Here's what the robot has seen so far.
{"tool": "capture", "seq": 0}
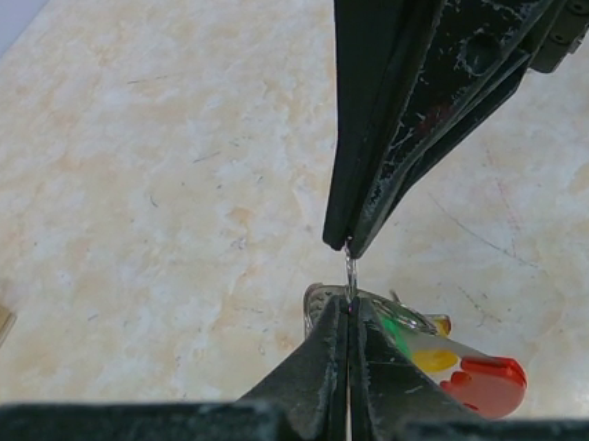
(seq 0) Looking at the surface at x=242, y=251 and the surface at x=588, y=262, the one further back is the surface at x=242, y=251.
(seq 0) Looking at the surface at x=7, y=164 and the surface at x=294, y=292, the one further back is the surface at x=7, y=164.
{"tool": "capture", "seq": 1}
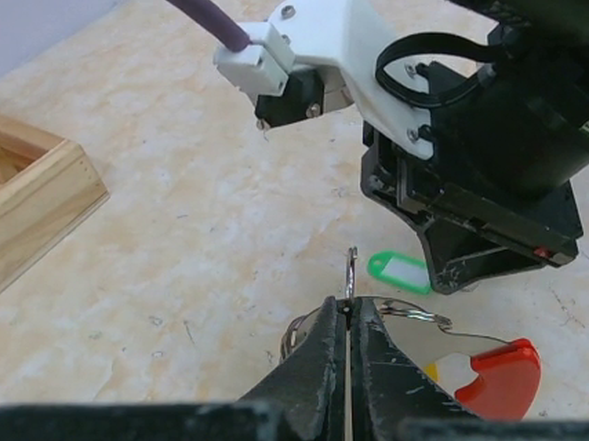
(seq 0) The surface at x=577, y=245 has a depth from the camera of 29.7 centimeters.
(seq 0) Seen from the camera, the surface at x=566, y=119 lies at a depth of 35.2 centimeters.
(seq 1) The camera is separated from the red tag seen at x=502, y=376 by 16.6 centimeters.
